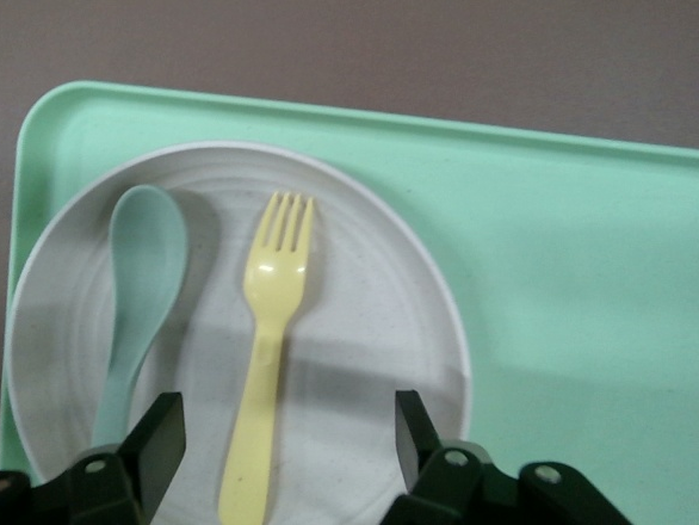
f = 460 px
Is it false or true that the grey-green spoon at <143, 263> lies on the side of the pale yellow fork at <276, 286> opposite the right?
A) false
B) true
B
If you rotated the image a full 360 degrees, which side of the grey-green spoon at <143, 263> would the pale yellow fork at <276, 286> be on, right or left?
A) left
B) right
B
